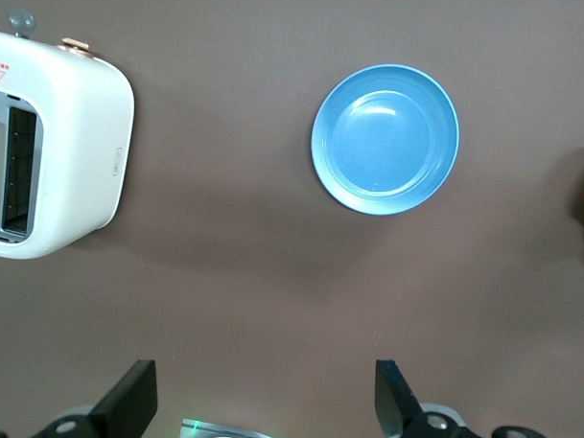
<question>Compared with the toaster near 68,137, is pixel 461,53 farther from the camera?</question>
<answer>yes</answer>
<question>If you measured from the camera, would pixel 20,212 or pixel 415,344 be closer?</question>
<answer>pixel 20,212</answer>
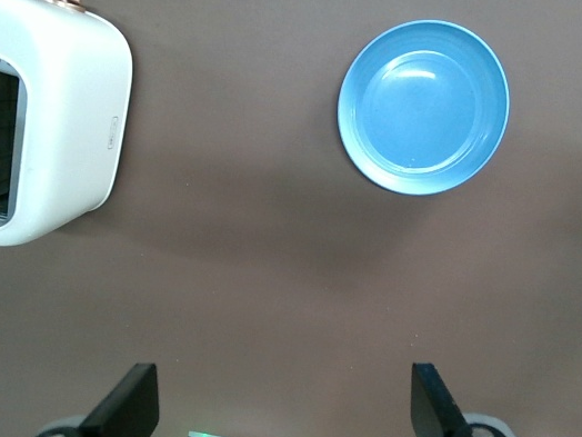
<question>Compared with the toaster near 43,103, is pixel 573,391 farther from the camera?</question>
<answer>yes</answer>
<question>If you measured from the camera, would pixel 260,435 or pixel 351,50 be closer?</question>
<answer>pixel 351,50</answer>
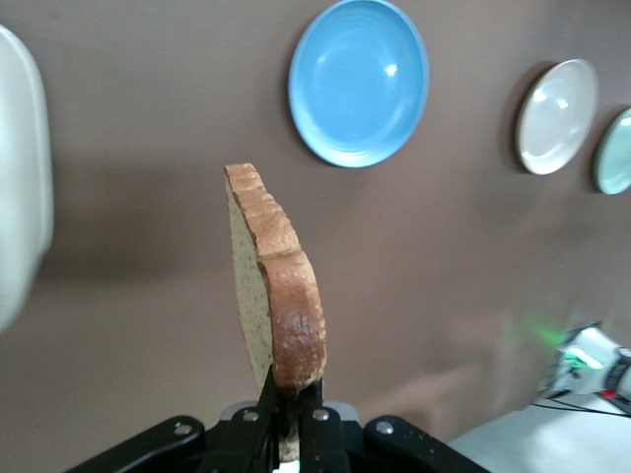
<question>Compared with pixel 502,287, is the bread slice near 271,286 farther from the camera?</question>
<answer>no</answer>
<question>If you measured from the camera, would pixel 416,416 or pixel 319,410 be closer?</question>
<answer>pixel 319,410</answer>
